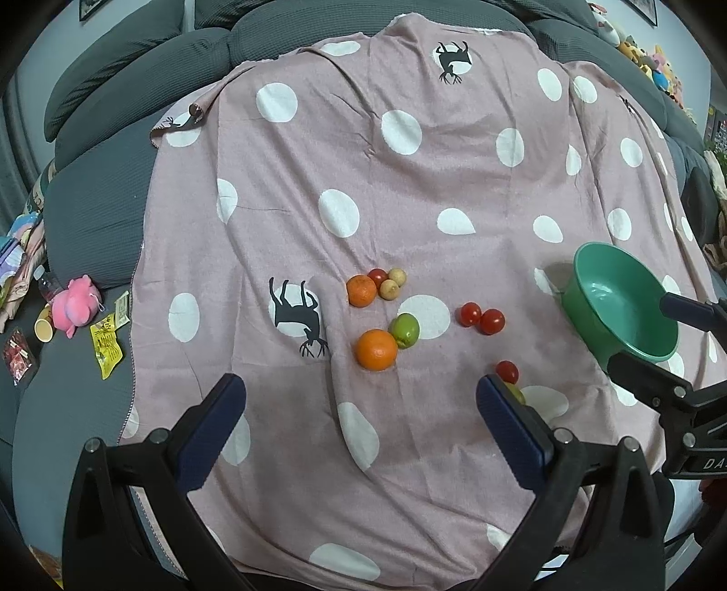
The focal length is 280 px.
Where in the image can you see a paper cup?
(44, 330)

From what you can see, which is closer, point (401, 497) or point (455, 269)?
point (401, 497)

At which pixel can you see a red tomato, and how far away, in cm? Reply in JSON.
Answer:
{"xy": [377, 275], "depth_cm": 37.6}

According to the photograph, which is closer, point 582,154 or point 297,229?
point 297,229

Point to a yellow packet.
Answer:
[107, 347]

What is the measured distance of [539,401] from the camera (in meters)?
0.235

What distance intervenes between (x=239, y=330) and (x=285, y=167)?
23.3 centimetres

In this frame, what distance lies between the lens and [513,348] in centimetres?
30.0

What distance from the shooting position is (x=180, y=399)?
0.933 ft

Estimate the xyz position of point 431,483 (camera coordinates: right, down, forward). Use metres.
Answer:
(0.059, 0.163, 0.200)

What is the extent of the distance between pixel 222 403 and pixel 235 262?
0.301 m

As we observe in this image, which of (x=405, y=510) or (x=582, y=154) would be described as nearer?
(x=405, y=510)

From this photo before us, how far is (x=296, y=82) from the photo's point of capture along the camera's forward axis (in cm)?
31.3

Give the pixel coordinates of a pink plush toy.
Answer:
(75, 306)

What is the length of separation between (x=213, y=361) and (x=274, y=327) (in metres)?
0.098

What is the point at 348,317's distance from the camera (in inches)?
13.49

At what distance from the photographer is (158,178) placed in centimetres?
33.3

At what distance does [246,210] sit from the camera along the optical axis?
0.335 metres

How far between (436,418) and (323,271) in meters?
0.228

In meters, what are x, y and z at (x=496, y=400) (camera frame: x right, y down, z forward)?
(0.049, 0.038, 0.090)

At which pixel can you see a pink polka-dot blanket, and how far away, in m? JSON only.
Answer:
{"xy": [409, 205], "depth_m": 0.426}

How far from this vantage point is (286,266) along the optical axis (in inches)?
13.71

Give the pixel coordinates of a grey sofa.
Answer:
(136, 82)
